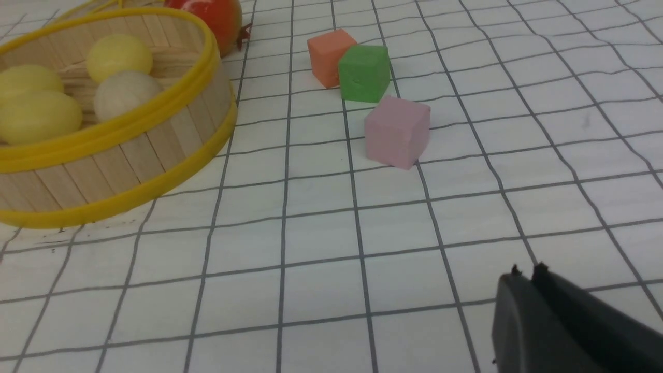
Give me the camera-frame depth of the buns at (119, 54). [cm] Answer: Estimated at 40.0 cm.
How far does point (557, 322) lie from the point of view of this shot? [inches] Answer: Roughly 3.5 in from the viewpoint.
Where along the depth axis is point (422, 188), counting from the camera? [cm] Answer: 34.0 cm.
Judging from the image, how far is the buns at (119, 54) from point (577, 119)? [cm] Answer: Just about 37.9 cm.
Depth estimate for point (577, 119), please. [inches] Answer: Point (577, 119) sits about 14.7 in away.
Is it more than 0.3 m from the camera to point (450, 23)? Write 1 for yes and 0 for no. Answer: 1
